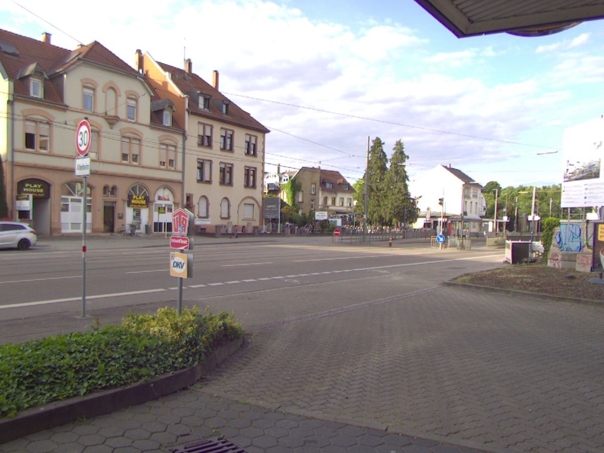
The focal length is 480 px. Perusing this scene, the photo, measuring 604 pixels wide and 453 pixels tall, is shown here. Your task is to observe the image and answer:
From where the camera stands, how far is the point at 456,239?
38392mm

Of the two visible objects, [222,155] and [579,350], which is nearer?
[579,350]

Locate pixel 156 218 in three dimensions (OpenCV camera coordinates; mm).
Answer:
(-12309, -640, 39150)

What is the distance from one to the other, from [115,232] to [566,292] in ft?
108

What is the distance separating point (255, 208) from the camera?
5335cm

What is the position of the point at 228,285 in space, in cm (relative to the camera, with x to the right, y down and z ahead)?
(-204, 155, 1296)

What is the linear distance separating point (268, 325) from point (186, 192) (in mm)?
38733

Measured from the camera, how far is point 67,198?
34.5 m

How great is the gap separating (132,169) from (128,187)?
5.06 ft

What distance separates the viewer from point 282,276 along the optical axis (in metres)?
15.4

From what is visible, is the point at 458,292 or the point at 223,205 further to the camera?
the point at 223,205

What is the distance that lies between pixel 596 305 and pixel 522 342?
4.13 meters

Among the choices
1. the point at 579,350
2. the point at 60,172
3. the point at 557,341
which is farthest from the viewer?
the point at 60,172

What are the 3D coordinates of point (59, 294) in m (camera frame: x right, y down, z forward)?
(-5.51, 1.47, 10.24)

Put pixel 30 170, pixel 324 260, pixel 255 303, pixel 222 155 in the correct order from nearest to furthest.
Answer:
pixel 255 303 < pixel 324 260 < pixel 30 170 < pixel 222 155

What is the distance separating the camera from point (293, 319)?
8697 mm

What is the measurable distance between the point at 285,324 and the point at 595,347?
14.0 feet

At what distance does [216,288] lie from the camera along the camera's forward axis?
12322mm

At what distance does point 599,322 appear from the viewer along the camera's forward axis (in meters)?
8.58

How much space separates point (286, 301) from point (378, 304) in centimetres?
195

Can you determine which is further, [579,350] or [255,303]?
[255,303]

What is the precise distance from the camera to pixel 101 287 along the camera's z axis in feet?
37.4

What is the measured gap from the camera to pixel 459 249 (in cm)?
3412
